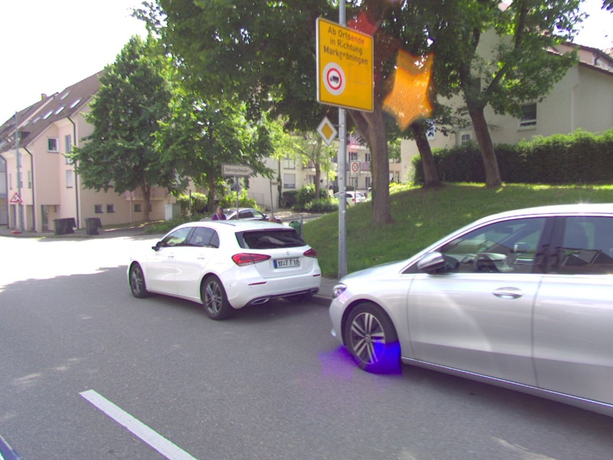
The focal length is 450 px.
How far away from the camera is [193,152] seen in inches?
1159

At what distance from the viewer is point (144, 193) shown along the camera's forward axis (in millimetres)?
35887

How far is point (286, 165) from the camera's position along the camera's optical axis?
145ft

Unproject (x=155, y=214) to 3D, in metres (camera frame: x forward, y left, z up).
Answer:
(40.07, 12.98, 1.36)

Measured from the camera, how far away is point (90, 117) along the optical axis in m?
33.0

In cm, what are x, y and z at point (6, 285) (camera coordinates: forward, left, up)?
(1087, 678, -122)

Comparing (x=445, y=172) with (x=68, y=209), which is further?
(x=68, y=209)

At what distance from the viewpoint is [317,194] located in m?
39.1

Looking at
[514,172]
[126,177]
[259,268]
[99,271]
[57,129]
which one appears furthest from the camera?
[57,129]

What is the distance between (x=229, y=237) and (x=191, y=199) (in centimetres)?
3414

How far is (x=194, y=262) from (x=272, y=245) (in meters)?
1.27

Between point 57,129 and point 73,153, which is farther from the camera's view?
point 57,129

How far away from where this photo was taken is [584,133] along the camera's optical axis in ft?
64.6

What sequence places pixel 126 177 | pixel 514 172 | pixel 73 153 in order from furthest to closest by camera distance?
pixel 73 153
pixel 126 177
pixel 514 172

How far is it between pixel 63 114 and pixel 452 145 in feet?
105

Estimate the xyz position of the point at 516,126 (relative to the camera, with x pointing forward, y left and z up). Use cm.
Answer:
(2193, -1074, 517)

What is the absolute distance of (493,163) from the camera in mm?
16529

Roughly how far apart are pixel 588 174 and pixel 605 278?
1601cm

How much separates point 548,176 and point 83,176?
28561mm

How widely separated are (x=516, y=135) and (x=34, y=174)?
36257mm

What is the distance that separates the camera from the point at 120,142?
101 ft

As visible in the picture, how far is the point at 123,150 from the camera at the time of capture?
31.1 meters

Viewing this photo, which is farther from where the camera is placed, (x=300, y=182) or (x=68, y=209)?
(x=300, y=182)
